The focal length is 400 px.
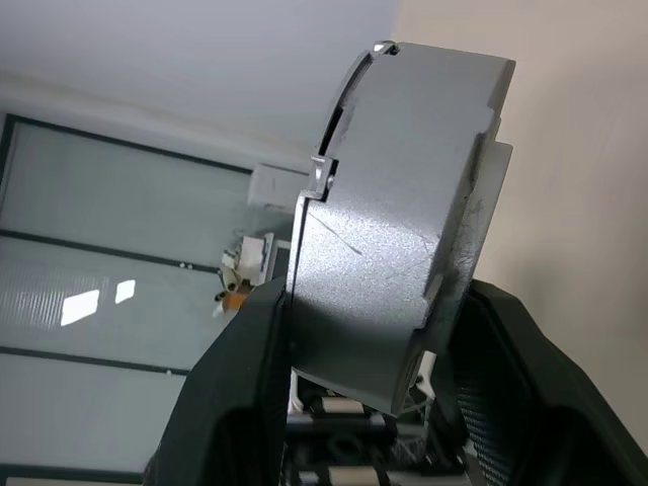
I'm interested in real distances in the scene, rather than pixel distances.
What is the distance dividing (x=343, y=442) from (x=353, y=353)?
3.60 inches

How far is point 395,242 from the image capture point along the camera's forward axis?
0.234ft

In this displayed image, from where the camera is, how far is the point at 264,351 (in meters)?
0.064

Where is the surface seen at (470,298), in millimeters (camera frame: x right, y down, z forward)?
(29, 11, 78)

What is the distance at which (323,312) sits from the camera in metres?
0.079

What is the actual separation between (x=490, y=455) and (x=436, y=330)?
23 mm

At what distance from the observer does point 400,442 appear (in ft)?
0.493

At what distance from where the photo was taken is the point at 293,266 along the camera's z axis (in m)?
0.080

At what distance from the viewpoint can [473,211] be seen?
7.4 cm

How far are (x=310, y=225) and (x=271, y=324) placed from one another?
0.020 meters

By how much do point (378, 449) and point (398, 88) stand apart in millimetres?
128

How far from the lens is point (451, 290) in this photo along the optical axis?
0.074 m

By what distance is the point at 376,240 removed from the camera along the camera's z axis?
7.3 cm

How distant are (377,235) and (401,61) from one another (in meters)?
0.038

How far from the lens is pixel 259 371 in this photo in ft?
0.201

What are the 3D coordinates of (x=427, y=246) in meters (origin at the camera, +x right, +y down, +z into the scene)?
(0.019, 0.001, 0.069)

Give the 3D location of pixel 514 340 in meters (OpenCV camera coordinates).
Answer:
(0.032, 0.016, 0.065)
